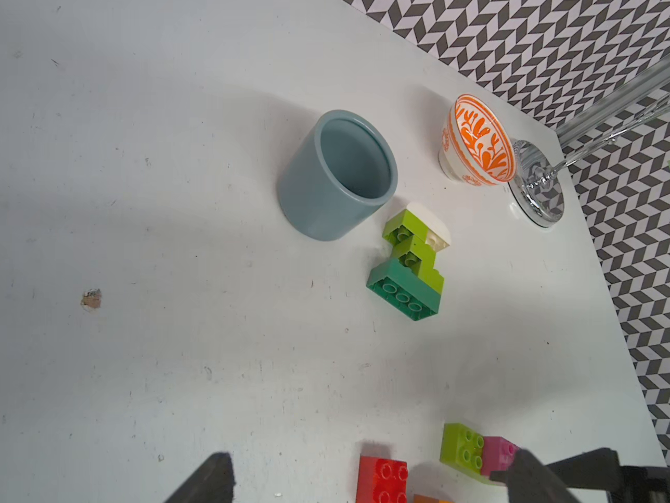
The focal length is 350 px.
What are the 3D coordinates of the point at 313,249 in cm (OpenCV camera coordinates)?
(-1.7, 0.0, 31.0)

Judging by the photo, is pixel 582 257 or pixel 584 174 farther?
pixel 584 174

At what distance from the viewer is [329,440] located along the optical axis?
0.259m

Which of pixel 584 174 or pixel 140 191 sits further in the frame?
pixel 584 174

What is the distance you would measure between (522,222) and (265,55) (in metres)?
0.428

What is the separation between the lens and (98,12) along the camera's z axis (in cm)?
28.1

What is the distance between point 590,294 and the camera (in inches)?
22.84

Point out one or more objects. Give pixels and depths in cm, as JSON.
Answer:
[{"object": "white desk", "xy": [94, 142], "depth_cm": 24.6}]

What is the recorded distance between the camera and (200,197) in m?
0.271

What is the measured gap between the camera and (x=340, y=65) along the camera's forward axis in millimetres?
420

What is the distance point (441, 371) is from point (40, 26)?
0.410 metres

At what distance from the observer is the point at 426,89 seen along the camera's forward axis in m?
0.514

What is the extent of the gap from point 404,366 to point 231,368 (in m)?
0.158

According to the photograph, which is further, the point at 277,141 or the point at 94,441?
the point at 277,141

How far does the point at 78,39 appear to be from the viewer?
10.42 inches

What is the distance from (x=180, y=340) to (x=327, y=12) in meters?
0.406

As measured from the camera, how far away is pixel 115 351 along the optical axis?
0.691ft

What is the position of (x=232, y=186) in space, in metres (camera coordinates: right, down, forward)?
(-0.082, -0.048, 0.289)
